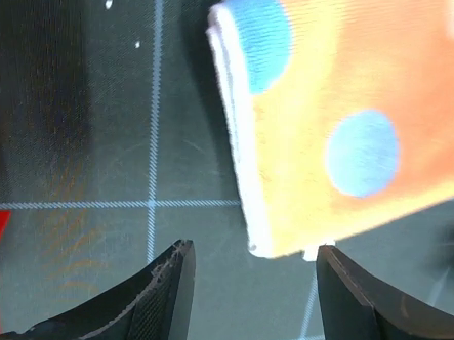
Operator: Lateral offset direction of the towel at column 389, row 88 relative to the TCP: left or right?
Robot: right
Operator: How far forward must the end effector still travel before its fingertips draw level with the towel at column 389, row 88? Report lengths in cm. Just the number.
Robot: 8.8
